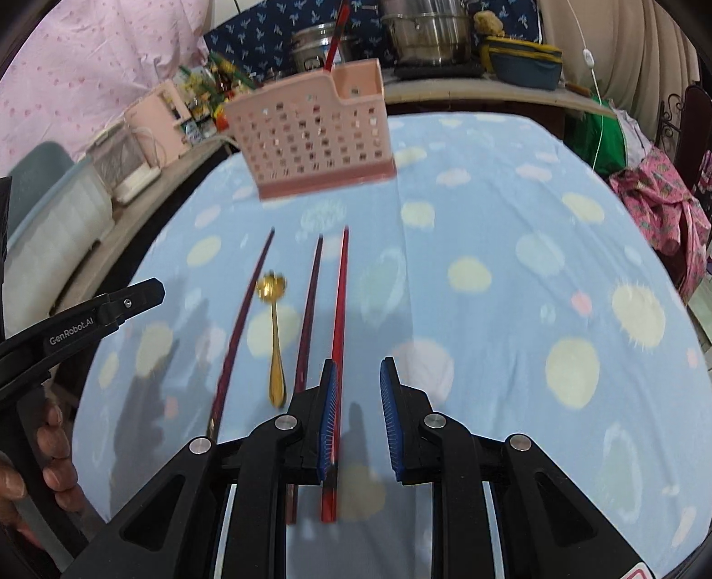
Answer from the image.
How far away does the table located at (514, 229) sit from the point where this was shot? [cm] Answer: 22.1 centimeters
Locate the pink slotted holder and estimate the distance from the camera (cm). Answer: (317, 140), 28.6 centimeters
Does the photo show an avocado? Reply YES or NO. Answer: NO
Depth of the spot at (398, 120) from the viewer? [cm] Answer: 46.8 centimeters
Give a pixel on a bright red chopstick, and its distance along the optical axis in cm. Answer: (340, 311), 20.8 centimeters
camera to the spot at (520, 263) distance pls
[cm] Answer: 19.8 centimeters
